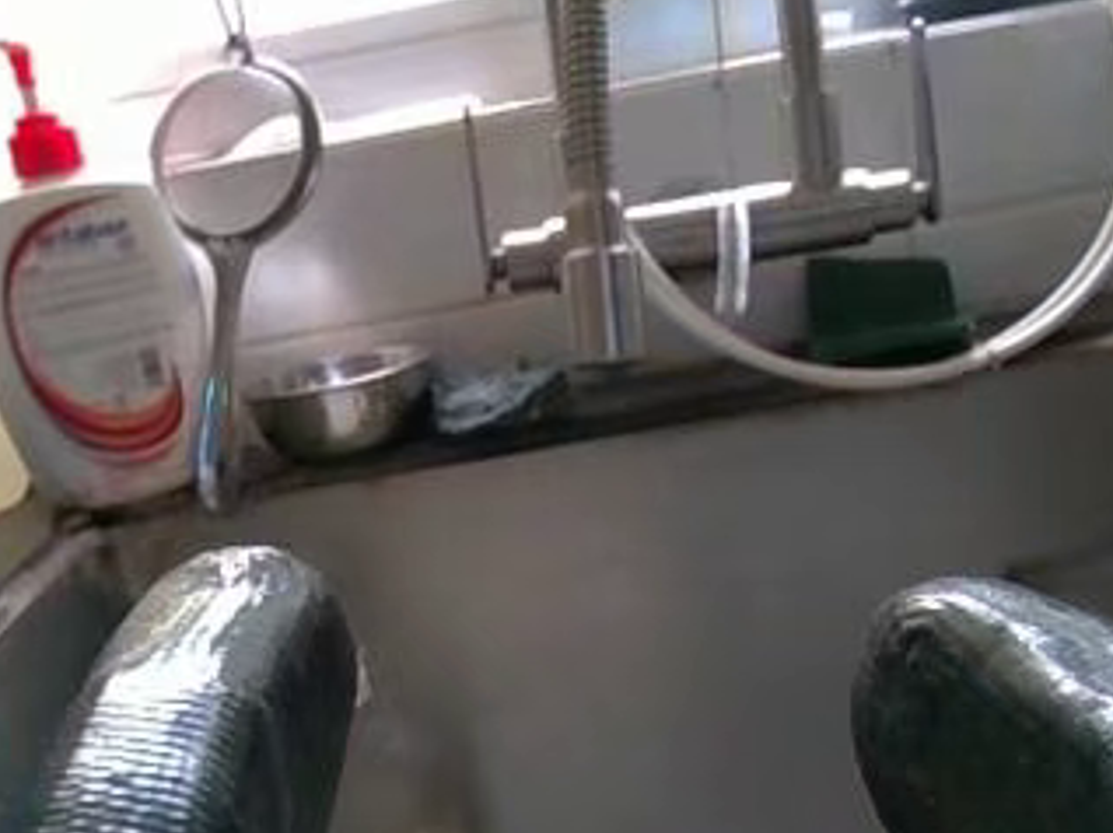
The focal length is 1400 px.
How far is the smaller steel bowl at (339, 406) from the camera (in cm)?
60.6
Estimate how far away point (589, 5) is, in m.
0.42
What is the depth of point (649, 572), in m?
0.61
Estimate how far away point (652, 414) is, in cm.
59.2
